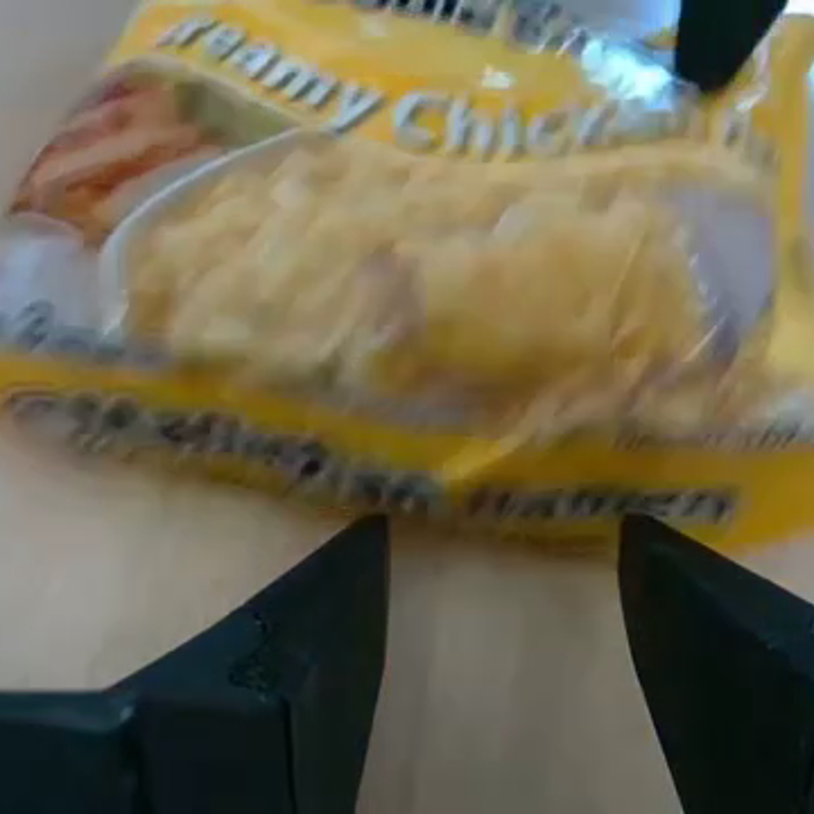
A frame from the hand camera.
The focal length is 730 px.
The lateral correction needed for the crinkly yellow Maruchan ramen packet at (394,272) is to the left.
